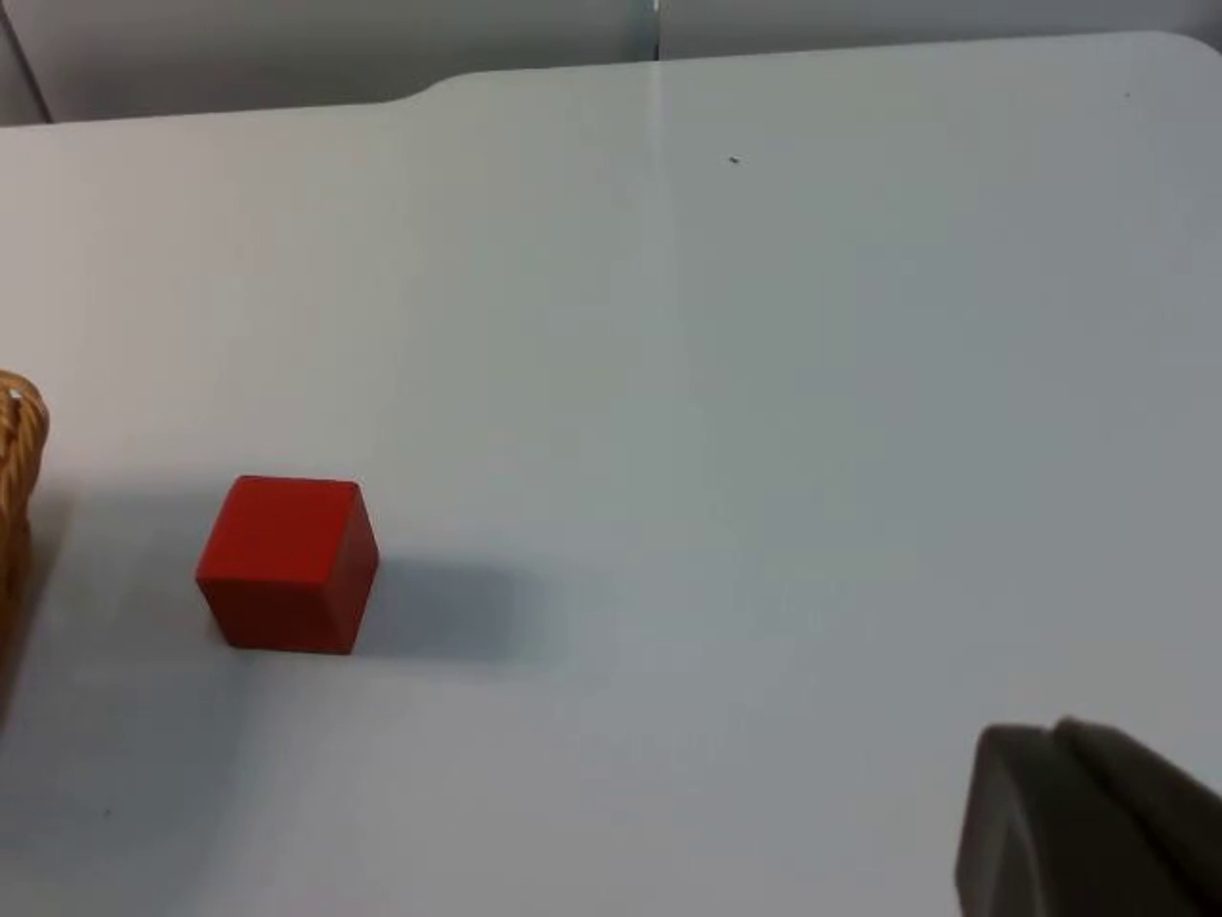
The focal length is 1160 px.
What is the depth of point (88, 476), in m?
0.52
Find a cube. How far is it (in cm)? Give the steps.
Pixel: (289, 562)
Edge pixels: (202, 559), (377, 569)
Apparent size = sqrt((377 - 202)**2 + (569 - 559)**2) = 175 px
Real size ~ 7.1 cm
Distance = focal length * real size / apparent size = 1160 * 7.1 / 175 = 47.1 cm
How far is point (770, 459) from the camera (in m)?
0.52
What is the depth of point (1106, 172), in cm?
65.6
